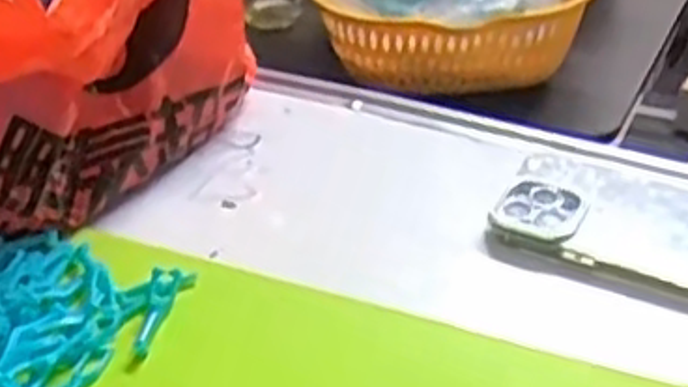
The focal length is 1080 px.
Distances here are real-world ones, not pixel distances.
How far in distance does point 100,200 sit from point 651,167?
301mm

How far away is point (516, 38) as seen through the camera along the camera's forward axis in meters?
0.78

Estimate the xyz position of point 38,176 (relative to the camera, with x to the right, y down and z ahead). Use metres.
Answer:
(-0.150, -0.008, 0.534)

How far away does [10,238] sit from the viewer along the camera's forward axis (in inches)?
21.26

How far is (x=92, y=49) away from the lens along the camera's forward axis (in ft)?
1.68

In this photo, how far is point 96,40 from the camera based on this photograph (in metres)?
0.51

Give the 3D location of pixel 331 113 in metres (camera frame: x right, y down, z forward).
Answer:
(-0.007, -0.048, 0.653)

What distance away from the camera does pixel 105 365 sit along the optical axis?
49.0 centimetres

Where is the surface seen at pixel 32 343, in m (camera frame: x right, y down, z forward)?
(-0.139, 0.067, 0.483)

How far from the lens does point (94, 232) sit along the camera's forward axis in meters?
0.55

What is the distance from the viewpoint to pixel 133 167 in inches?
22.68

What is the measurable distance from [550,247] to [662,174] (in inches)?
3.64

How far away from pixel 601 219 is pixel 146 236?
0.24m

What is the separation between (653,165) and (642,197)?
0.04 m

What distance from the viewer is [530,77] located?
809 mm

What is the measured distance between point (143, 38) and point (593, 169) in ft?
0.84

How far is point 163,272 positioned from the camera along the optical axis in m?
0.52
